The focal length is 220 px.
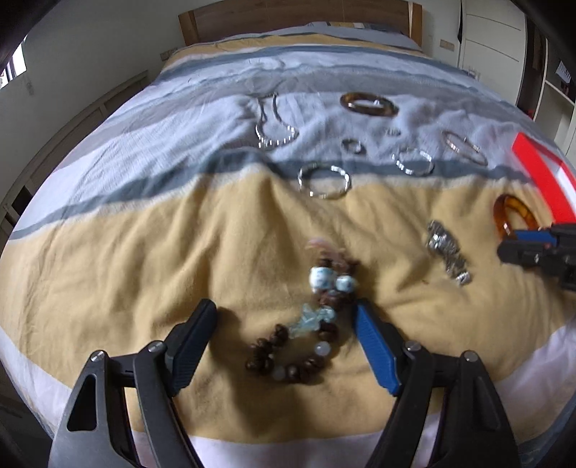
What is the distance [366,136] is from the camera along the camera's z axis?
191 millimetres

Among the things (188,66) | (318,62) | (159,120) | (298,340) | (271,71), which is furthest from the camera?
(188,66)

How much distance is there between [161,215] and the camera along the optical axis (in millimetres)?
154

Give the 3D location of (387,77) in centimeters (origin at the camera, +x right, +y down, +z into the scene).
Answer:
(22.2, -35.6, 34.1)

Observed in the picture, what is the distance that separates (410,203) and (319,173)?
0.073 metres

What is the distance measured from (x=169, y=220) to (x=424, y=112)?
13.53 inches

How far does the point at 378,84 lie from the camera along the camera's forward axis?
0.302 meters

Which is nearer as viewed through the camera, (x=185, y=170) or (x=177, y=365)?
(x=177, y=365)

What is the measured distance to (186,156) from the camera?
192 mm

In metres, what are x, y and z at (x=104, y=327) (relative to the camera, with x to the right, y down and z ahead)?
(-0.121, 0.057, 0.104)

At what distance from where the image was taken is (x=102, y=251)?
0.142 meters

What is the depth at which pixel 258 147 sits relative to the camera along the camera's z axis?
18.9 cm

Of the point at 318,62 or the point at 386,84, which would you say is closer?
the point at 386,84

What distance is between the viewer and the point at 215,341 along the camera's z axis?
99 mm

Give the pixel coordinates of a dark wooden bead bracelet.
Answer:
[306, 334]

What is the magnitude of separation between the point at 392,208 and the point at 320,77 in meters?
0.343

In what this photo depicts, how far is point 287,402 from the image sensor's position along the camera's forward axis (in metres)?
0.084

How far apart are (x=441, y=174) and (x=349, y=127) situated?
104 mm
